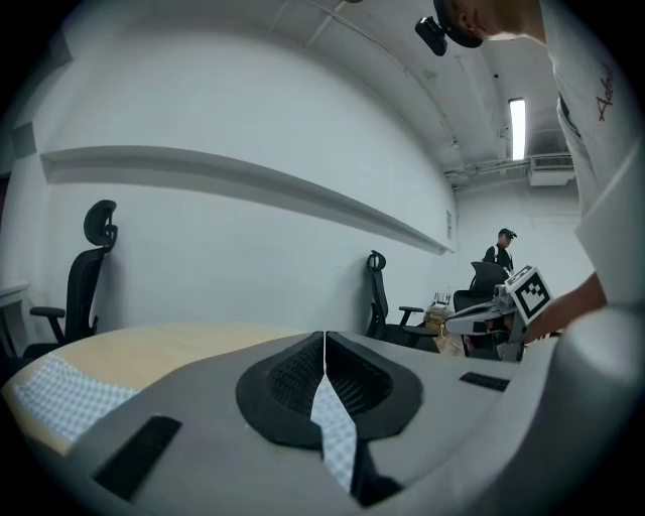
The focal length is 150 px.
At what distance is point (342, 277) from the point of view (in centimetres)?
120.0

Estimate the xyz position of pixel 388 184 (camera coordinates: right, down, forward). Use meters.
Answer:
(0.611, -0.688, 1.299)

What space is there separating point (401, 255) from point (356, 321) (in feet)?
3.153

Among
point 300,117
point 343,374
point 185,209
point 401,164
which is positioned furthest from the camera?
point 401,164

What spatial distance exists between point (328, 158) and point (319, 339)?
109.3cm

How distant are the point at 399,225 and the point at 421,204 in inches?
23.66

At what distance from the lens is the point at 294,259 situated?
0.971 m

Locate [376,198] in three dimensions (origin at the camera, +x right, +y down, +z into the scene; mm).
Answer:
(441, -500, 1192)

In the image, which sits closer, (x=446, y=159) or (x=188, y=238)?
(x=188, y=238)

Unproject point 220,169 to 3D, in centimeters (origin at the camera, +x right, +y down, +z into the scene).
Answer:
(-57.1, -48.6, 67.8)

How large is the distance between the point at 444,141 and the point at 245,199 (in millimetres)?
3028

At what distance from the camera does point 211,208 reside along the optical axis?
26.87 inches

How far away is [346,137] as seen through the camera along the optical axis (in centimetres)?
100.3

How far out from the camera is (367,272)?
1365 mm

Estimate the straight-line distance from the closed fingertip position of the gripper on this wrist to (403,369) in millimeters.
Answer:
62

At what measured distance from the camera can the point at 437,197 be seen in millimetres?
2123

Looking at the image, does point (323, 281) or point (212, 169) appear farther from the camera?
point (323, 281)

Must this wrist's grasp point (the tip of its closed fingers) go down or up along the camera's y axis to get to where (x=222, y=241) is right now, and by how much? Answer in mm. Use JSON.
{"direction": "up", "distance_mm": 141}

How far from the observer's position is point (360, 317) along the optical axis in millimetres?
1347

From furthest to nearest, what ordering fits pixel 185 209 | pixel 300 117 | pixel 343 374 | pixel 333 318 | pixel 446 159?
1. pixel 446 159
2. pixel 333 318
3. pixel 300 117
4. pixel 185 209
5. pixel 343 374

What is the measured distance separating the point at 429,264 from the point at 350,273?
6.047 ft

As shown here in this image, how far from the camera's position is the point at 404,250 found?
1735mm

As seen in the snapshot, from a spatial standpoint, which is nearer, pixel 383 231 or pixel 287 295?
pixel 287 295

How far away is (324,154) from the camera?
899 mm

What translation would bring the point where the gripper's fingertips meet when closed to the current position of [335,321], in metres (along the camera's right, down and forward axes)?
(0.085, 0.472, 1.075)

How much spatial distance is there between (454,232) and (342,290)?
3.226m

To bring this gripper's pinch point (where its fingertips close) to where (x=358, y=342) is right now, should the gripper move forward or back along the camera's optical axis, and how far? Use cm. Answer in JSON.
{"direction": "back", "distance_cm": 2.1}
